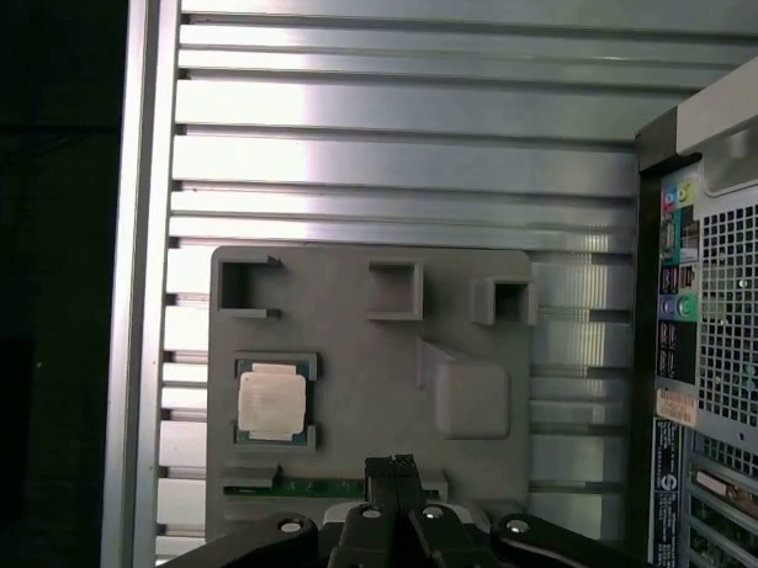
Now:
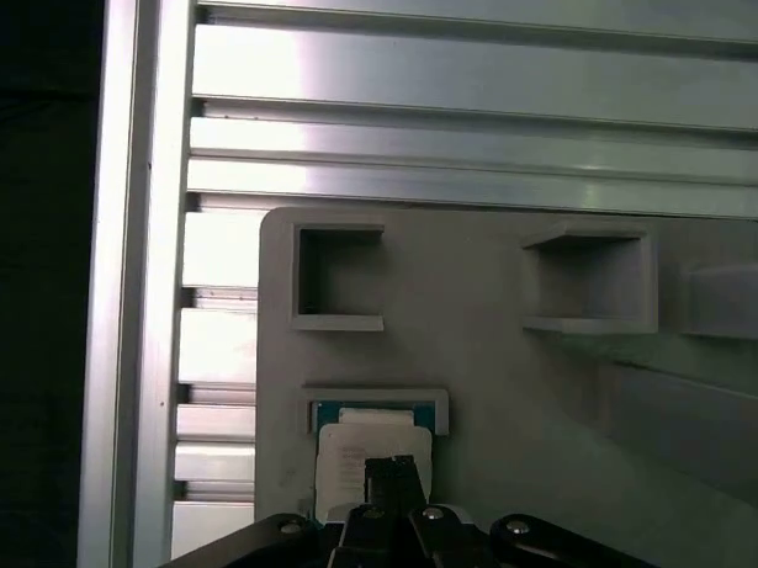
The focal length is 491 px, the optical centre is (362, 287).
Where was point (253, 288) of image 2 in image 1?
[207, 294]
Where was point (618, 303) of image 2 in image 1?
[412, 303]
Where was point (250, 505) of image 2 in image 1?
[204, 424]
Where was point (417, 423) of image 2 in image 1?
[297, 373]
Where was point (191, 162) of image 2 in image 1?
[172, 218]
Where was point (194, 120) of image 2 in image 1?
[173, 193]
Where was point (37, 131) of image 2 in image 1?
[76, 157]
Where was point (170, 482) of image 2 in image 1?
[159, 410]
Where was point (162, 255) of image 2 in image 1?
[155, 274]
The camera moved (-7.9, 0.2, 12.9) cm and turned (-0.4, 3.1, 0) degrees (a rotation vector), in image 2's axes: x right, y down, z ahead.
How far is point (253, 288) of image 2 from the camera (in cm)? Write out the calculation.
Match in image 1: (207, 294)
Lens distortion: small
Corrected for the turn = (207, 294) rotated by (0.4, -3.1, 0) degrees = (177, 291)
Shift in x = 177 - 253 = -76 px
Pixels from centre = 177 - 362 = -185 px
Depth = (focal length × move right - pixels from centre × move ahead) / shift = (491 × (-7.9) - (-185) × 12.9) / (-76) = (-3878.9 - (-2386.5)) / (-76) = -1492.4 / (-76) = 19.6 cm
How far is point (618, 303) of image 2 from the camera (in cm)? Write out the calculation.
Match in image 1: (412, 303)
Lens distortion: small
Corrected for the turn = (412, 303) rotated by (0.4, -3.1, 0) degrees = (385, 300)
Shift in x = 385 - 618 = -233 px
Pixels from centre = 385 - 362 = 23 px
Depth = (focal length × move right - pixels from centre × move ahead) / shift = (491 × (-7.9) - 23 × 12.9) / (-233) = (-3878.9 - 296.7) / (-233) = -4175.6 / (-233) = 17.9 cm
